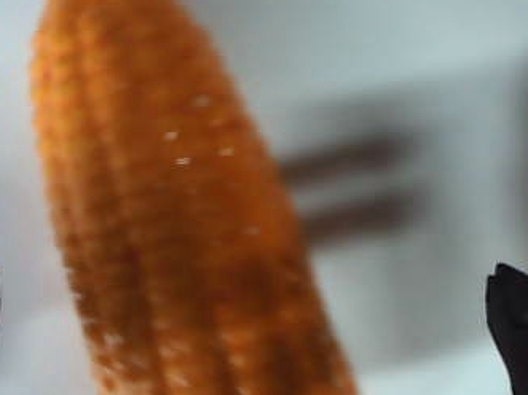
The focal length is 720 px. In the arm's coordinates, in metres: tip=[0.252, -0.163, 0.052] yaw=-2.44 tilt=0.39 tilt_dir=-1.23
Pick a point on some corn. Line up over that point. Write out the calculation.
Corn: pixel (204, 290)
Spot straight below the gripper: (246, 292)
Error right in the image ≈ -0.010 m
Error up in the image ≈ 0.006 m
Image right, in the arm's axes = (cos(yaw), sin(yaw)) = (cos(-2.44), sin(-2.44)) = (-0.764, -0.645)
Image up, in the arm's axes = (-sin(yaw), cos(yaw)) = (0.645, -0.764)
Move = error right · image right + error up · image up = -0.010 · (-0.764, -0.645) + 0.006 · (0.645, -0.764) = (0.012, 0.002) m
Goal = tip + move = (0.252, -0.163) + (0.012, 0.002) = (0.264, -0.161) m
Length of the move = √(0.012² + 0.002²) = 0.012 m
Lined up before moving (within 0.02 m)? 0.012 < 0.02, so yes
